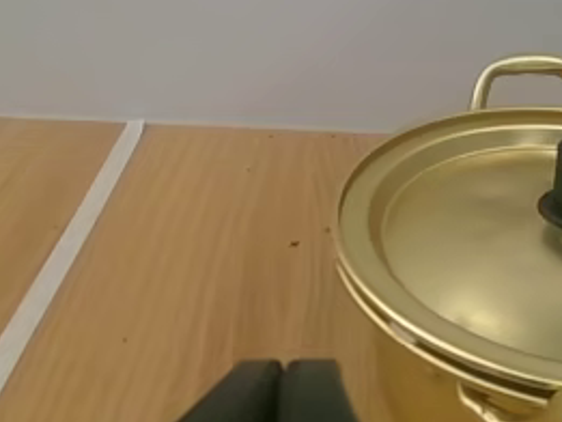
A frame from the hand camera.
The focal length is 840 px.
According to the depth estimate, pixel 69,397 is 320 millimeters from the camera.
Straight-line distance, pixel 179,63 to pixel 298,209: 122 millimeters.
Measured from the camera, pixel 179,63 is 487 millimeters away.
